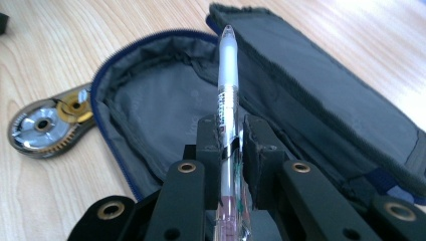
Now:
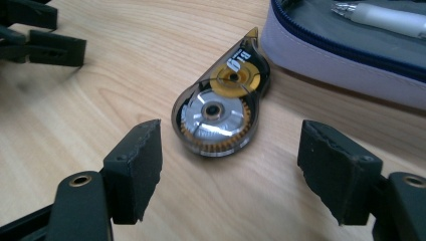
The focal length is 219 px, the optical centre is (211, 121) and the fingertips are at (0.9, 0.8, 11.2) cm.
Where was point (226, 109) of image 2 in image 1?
[55, 128]
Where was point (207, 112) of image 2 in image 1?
[38, 124]
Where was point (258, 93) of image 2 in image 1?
[82, 126]
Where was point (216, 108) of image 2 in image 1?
[45, 124]
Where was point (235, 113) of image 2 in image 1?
[58, 134]
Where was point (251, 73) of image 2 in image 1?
[86, 109]
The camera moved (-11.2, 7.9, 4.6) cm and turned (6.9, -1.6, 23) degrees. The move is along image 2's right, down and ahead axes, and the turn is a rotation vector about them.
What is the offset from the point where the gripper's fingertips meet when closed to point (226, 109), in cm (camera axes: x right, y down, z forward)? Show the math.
Same point in image 1: (55, 128)
Lens distortion: small
Corrected for the turn = (55, 128) rotated by (-6.9, 1.6, -23) degrees = (80, 214)
Disparity in x = 80 − 226 = -146 px
Pixels from centre = 80 − 211 = -131 px
Depth = (focal length × move right − pixels from centre × move ahead) ÷ disparity = (219 × (-11.2) − (-131) × 4.6) ÷ (-146) = (-2452.8 − (-602.6)) ÷ (-146) = -1850.2 ÷ (-146) = 12.7 cm
Right of the camera = (x − centre x) × depth ÷ focal length = (226 − 211) × 12.7 ÷ 219 = 0.9 cm
Down from the camera = (y − centre y) × depth ÷ focal length = (109 − 121) × 12.7 ÷ 219 = -0.7 cm
From the fingertips = (right, down, depth) − fingertips = (0.9, -0.7, 12.7) − (0.9, 0.8, 11.2) = (0.0, -1.5, 1.5) cm
Between the fingers? no
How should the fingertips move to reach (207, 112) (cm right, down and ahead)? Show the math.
Same point in image 1: (38, 124)
Lens distortion: small
Corrected for the turn = (38, 124) rotated by (-6.9, 1.6, -23) degrees = (63, 216)
Disparity in x = 63 − 207 = -144 px
Pixels from centre = 63 − 211 = -148 px
Depth = (focal length × move right − pixels from centre × move ahead) ÷ disparity = (219 × (-11.2) − (-148) × 4.6) ÷ (-144) = (-2452.8 − (-680.8)) ÷ (-144) = -1772 ÷ (-144) = 12.3 cm
Right of the camera = (x − centre x) × depth ÷ focal length = (207 − 211) × 12.3 ÷ 219 = -0.2 cm
Down from the camera = (y − centre y) × depth ÷ focal length = (112 − 121) × 12.3 ÷ 219 = -0.5 cm
From the fingertips = (right, down, depth) − fingertips = (-0.2, -0.5, 12.3) − (0.9, 0.8, 11.2) = (-1.1, -1.3, 1.1) cm
Between the fingers? maybe
